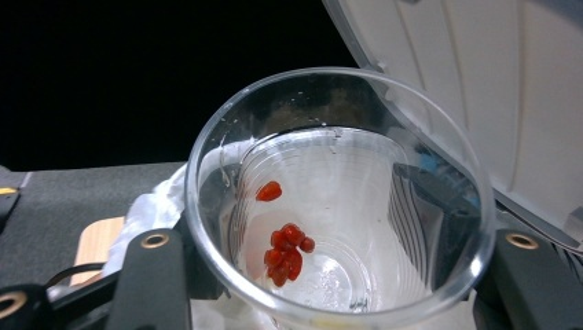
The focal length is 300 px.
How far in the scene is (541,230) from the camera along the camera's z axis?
161mm

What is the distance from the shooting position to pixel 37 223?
1149 millimetres

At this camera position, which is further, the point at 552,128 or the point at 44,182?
the point at 44,182

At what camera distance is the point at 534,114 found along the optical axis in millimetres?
126

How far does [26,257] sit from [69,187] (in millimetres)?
358

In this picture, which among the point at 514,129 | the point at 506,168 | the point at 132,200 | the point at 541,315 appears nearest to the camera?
the point at 541,315

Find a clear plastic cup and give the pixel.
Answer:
(344, 206)

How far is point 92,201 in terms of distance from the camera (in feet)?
4.15

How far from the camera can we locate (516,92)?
130 mm

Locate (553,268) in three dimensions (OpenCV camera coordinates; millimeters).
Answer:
(53, 21, 60)

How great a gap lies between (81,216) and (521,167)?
4.705 feet

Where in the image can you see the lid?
(481, 88)

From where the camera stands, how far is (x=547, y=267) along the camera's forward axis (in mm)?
61

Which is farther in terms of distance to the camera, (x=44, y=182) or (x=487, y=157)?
(x=44, y=182)

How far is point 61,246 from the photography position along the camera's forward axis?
1.08 metres

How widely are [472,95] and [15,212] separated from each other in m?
1.58

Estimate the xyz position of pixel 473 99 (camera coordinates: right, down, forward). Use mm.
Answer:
(100, -36, 163)

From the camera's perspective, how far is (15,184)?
1.29m

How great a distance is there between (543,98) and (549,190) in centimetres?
5.1
